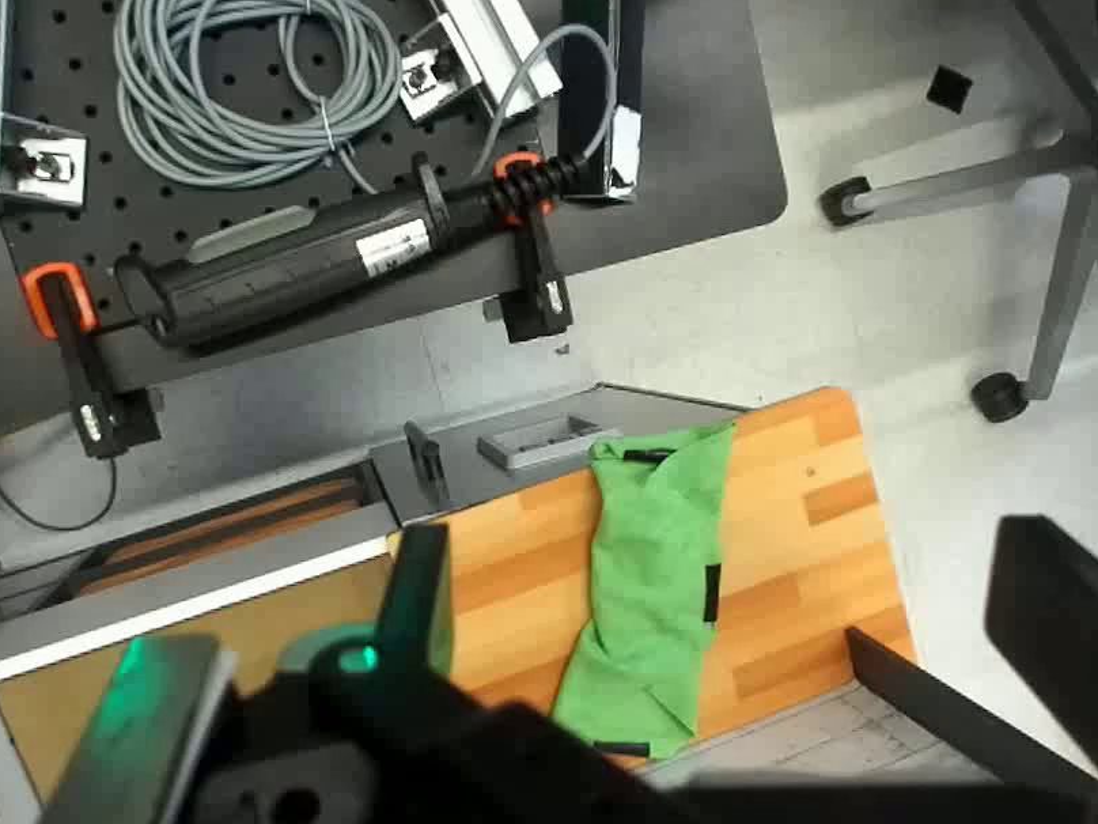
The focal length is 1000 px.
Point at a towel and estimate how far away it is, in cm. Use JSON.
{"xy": [648, 581], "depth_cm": 77.4}
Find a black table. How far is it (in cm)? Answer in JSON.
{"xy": [627, 241], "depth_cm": 66.3}
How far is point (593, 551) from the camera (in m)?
0.779
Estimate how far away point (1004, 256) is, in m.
1.522
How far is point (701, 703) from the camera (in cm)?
81.9
